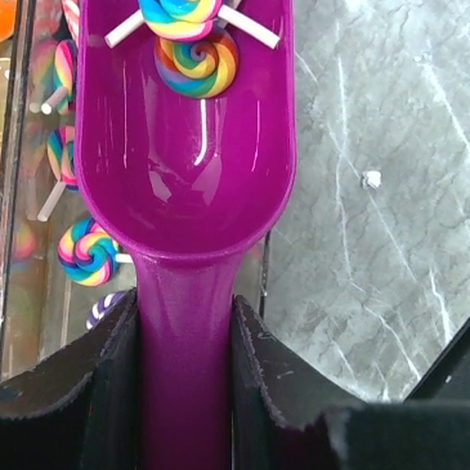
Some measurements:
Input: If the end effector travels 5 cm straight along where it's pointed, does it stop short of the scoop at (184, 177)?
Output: No
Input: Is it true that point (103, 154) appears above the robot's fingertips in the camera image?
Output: Yes.
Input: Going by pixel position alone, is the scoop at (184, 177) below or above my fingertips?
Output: In the photo, the scoop at (184, 177) is above the fingertips.
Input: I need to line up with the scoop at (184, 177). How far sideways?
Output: I'd say 0.2 cm left.
